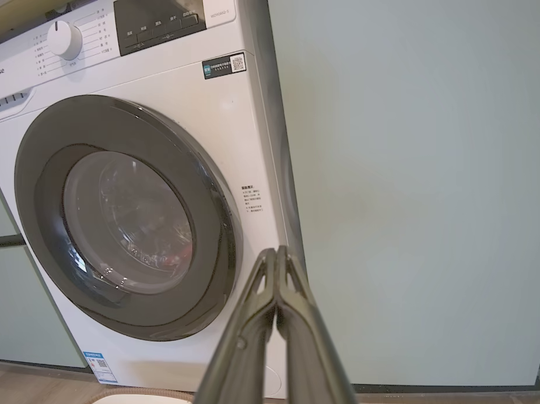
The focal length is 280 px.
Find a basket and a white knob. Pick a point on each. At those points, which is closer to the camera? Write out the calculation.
Basket: at (123, 403), depth ≈ 60.0 cm
White knob: at (63, 35), depth ≈ 44.5 cm
Depths: 44.5 < 60.0
Closer to the camera: white knob
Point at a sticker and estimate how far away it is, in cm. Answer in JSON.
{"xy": [97, 362], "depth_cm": 75.4}
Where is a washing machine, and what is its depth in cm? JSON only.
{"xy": [123, 99], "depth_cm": 45.6}
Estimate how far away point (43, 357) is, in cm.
81.3
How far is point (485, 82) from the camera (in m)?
0.377
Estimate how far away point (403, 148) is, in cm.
42.3
